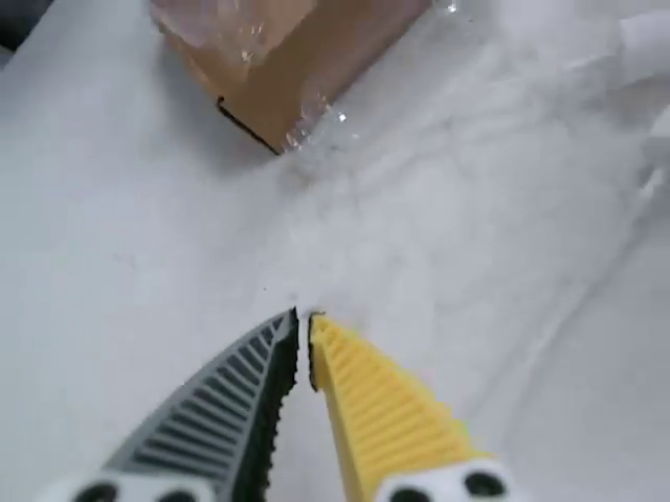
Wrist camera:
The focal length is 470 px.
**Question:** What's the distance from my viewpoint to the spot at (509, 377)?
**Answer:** ~17.2 cm

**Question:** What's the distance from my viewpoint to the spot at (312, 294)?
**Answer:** ~21.4 cm

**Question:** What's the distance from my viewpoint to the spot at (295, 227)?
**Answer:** ~23.5 cm

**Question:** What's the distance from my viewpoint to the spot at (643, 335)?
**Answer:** ~16.1 cm

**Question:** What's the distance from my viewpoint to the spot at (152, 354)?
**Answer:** ~25.4 cm

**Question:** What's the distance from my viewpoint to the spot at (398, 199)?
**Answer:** ~20.5 cm

